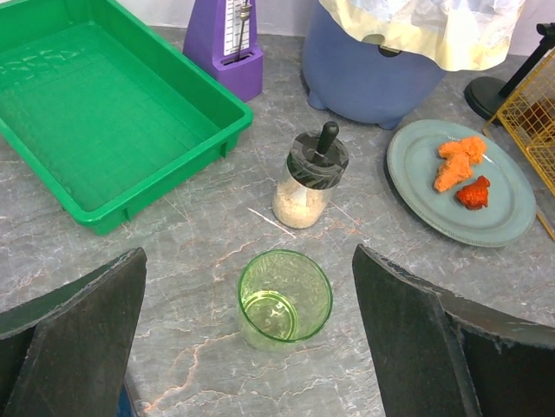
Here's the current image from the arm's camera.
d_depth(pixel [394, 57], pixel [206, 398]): 112 millimeters
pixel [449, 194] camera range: 538 millimeters
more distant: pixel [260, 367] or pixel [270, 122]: pixel [270, 122]
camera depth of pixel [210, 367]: 362 millimeters
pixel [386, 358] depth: 115 millimeters
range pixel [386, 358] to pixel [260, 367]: 285 millimeters
